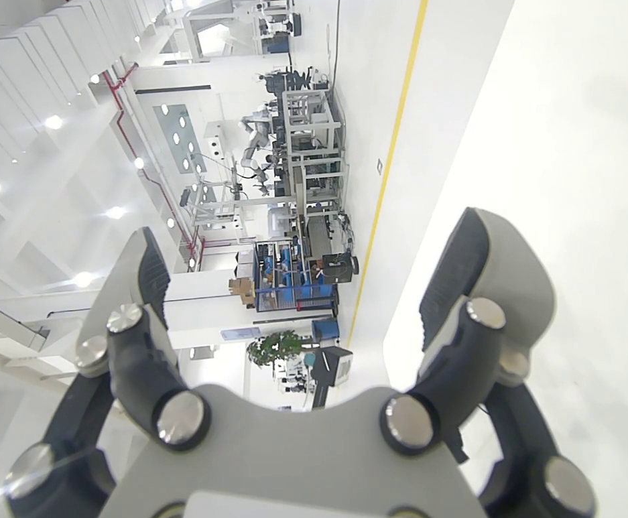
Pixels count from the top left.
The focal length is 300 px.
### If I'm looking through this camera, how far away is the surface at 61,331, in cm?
508.1

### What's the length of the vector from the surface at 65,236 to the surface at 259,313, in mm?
3782

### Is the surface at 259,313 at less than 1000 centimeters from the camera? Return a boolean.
True

